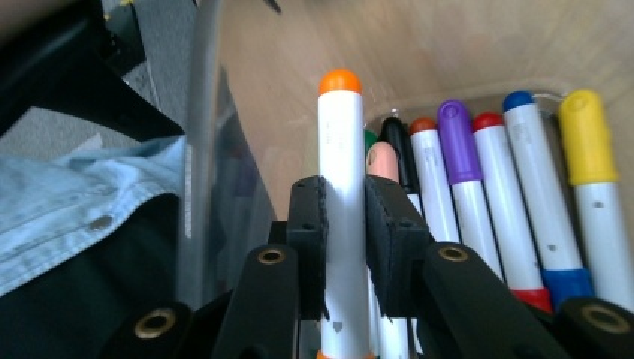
Can you see whether the point at <619, 228> or the point at <353, 65> is farther from the camera?
the point at <353, 65>
What's the camera depth reading for the point at <21, 264> in centimeters?
roughly 20.5 centimetres
Give the depth of the point at <413, 174> relative to the camera. Report lengths in centimeters.
roughly 17.7 centimetres
